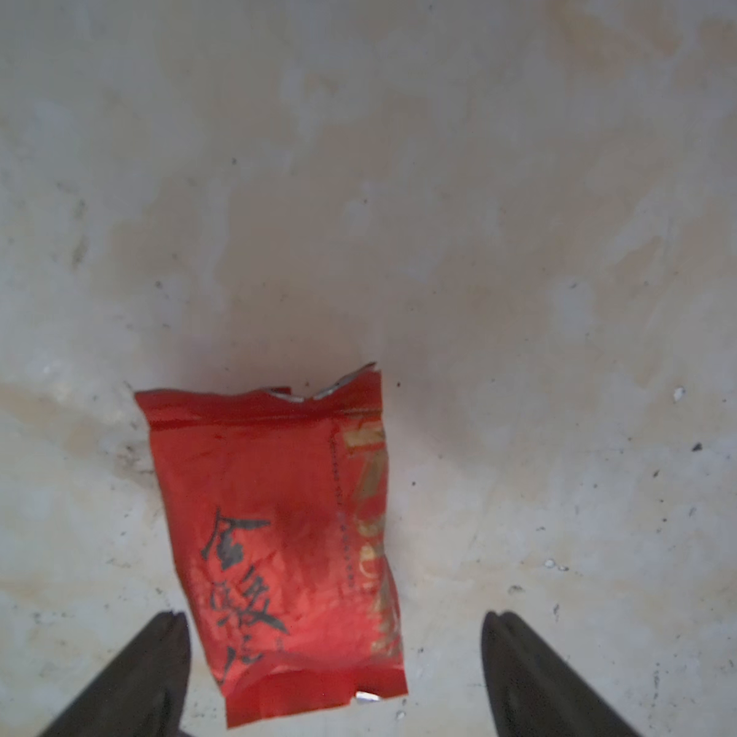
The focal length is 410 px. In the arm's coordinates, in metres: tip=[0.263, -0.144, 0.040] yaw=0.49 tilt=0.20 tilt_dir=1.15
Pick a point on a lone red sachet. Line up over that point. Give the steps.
Lone red sachet: pixel (281, 543)
Where the gripper would land: (321, 607)
Offset right in the image ≈ -0.009 m
Offset up in the image ≈ 0.016 m
Image right, in the arm's axes = (cos(yaw), sin(yaw)) = (cos(0.49), sin(0.49)) = (0.882, 0.471)
Image up, in the arm's axes = (-sin(yaw), cos(yaw)) = (-0.471, 0.882)
Move = offset right · image right + offset up · image up = -0.009 · (0.882, 0.471) + 0.016 · (-0.471, 0.882) = (-0.015, 0.010) m
Goal = tip + move = (0.263, -0.144) + (-0.015, 0.010) = (0.248, -0.134) m
Distance to move = √((-0.015)² + 0.010²) = 0.018 m
Already lined up (within 0.02 m)? 0.018 < 0.02, so yes
